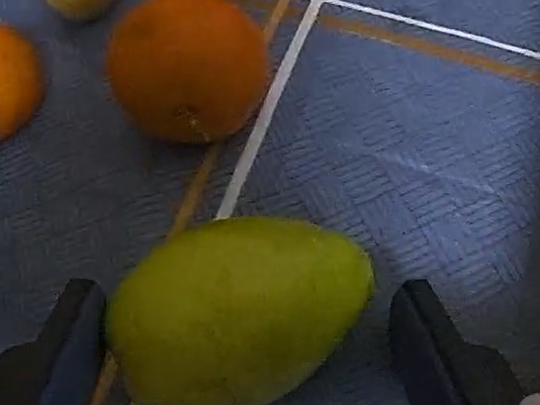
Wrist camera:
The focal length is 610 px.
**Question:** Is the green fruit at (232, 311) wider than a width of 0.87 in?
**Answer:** Yes.

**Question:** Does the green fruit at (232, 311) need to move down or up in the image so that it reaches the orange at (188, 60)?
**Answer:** up

